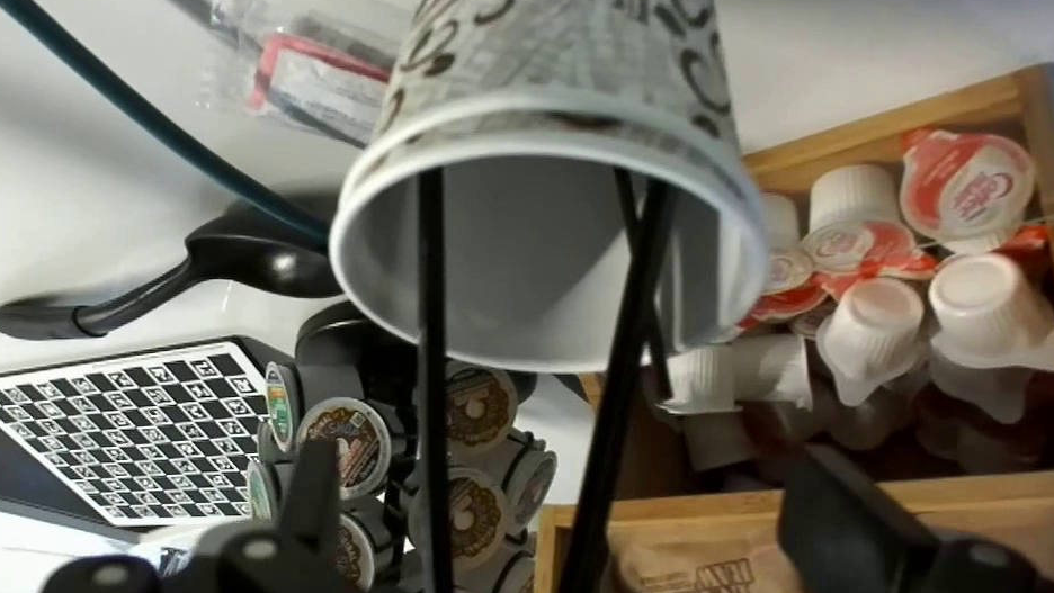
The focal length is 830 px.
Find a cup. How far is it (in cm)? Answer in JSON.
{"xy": [568, 63], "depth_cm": 14.5}
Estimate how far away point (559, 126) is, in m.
0.137
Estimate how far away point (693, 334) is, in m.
0.189
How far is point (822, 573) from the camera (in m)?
0.145
